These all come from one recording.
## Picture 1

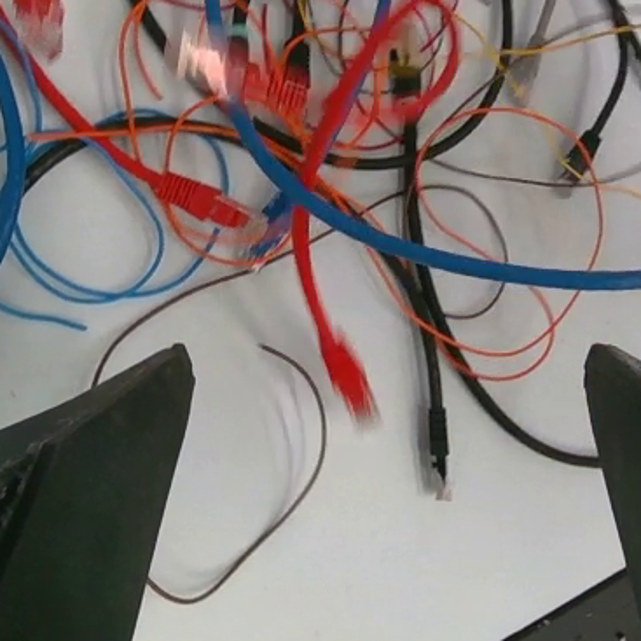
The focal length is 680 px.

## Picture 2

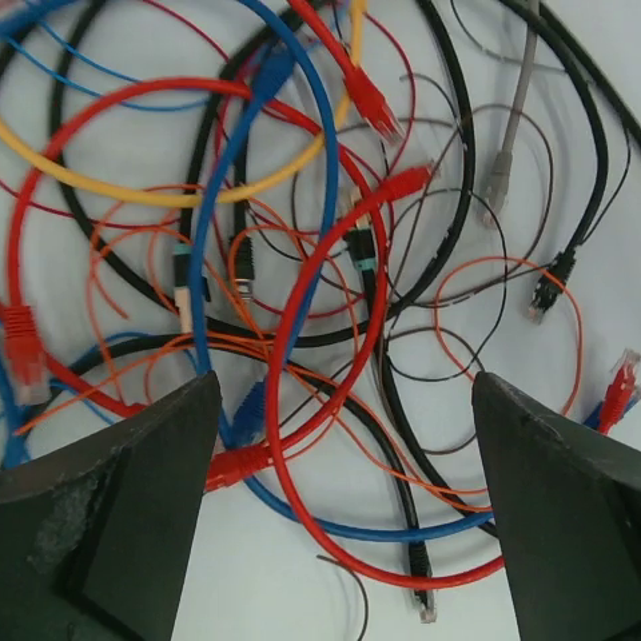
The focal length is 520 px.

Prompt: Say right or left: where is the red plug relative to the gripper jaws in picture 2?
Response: left

